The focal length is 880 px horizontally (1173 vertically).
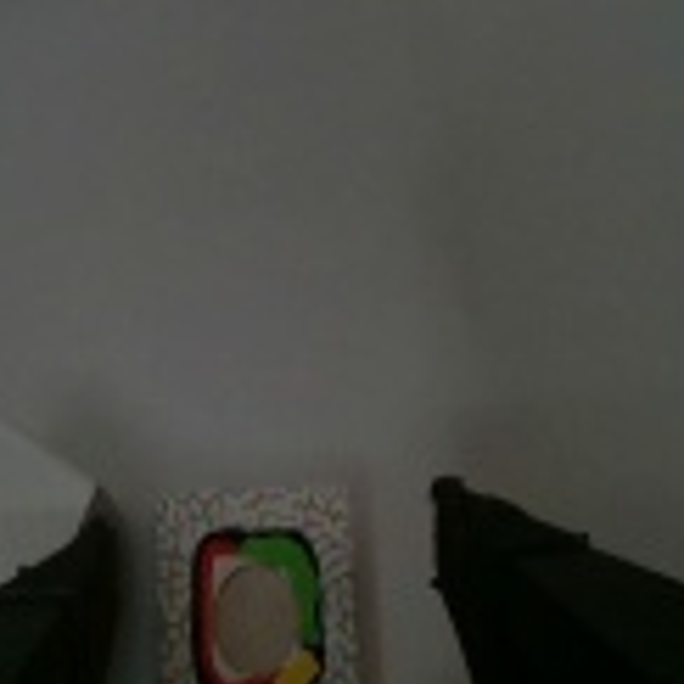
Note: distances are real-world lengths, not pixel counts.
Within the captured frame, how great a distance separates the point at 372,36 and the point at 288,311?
3.8cm

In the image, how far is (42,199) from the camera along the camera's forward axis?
0.137 meters

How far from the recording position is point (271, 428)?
13.5 cm

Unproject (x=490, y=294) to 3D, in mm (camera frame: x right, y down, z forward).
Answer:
(23, -6, 143)

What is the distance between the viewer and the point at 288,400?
0.136 metres

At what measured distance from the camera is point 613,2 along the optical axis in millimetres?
154

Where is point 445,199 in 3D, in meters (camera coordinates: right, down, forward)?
(0.016, -0.017, 0.145)

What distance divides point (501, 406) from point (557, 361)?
1.1 cm

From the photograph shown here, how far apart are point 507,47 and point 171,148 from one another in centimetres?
5.7

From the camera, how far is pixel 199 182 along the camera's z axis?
0.462ft

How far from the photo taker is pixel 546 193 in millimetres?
147

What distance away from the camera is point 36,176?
0.138 meters

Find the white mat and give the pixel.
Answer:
(271,131)

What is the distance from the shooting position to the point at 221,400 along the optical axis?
0.135 m

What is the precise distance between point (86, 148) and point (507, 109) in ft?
0.225
